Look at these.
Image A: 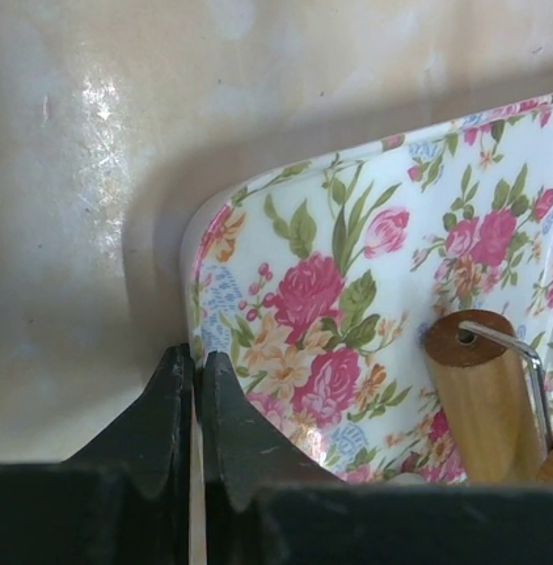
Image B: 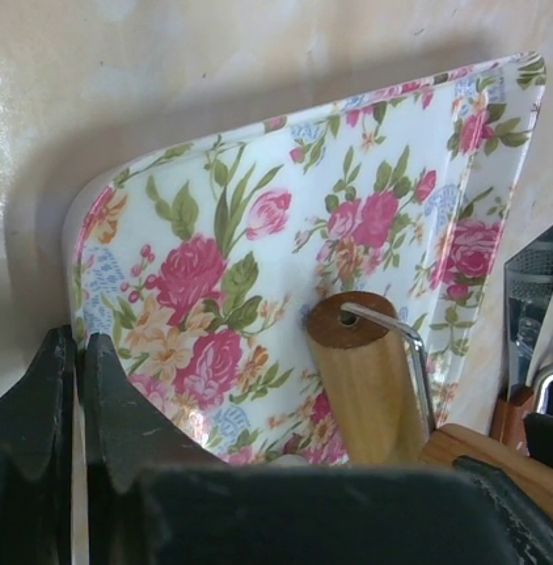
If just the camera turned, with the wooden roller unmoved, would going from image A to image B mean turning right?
Yes
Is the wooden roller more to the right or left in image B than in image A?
Left
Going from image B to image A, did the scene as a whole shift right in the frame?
Yes
